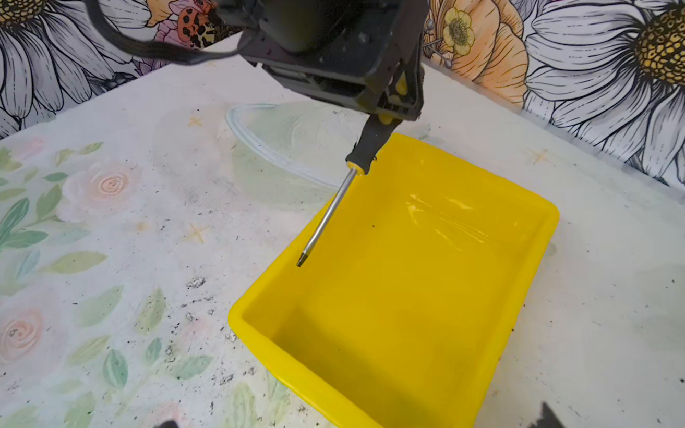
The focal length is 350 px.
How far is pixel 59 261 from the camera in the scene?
0.38 metres

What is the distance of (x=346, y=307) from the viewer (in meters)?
0.33

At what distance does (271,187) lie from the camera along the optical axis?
42.8 cm

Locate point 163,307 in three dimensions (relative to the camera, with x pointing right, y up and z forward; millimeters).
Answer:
(-175, -87, 344)

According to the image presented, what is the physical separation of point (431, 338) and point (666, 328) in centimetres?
22.1

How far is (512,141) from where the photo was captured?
1.507 feet

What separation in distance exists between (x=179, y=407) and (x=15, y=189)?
35.3 centimetres

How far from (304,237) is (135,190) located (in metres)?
0.26

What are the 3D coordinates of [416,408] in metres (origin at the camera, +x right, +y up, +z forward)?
(0.061, -0.150, 0.276)

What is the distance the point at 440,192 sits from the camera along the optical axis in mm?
365

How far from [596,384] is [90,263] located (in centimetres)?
50.1

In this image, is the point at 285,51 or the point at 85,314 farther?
the point at 85,314

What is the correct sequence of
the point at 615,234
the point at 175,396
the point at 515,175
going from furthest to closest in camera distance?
1. the point at 515,175
2. the point at 615,234
3. the point at 175,396

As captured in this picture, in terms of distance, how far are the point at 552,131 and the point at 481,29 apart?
0.574 feet

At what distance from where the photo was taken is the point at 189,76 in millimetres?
574

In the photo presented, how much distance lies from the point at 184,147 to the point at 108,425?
311mm

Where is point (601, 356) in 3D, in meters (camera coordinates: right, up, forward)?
(0.232, -0.120, 0.295)

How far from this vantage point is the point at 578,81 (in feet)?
1.48

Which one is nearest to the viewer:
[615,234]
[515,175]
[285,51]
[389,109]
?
[285,51]

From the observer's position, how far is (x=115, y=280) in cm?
36.5

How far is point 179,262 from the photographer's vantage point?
37.4 centimetres

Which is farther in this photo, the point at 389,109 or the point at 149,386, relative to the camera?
the point at 149,386

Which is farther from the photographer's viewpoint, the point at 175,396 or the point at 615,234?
the point at 615,234
